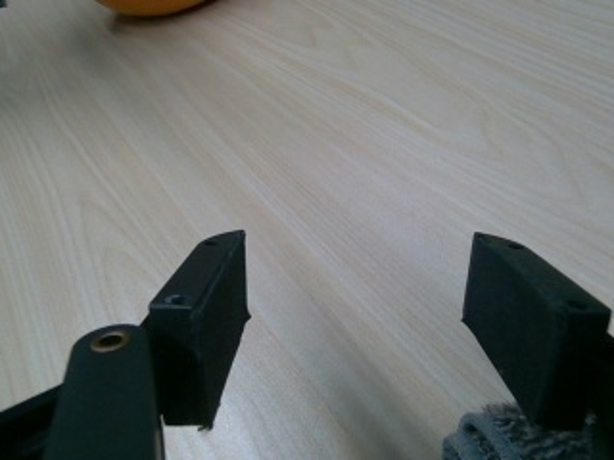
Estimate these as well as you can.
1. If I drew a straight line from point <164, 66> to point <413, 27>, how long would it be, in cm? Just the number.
16.7
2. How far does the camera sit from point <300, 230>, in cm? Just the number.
18.2
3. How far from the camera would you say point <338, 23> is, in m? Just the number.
0.276
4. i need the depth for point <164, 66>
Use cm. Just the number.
28.6
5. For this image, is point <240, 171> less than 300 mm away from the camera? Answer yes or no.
Yes
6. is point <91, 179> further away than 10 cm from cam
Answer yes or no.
Yes
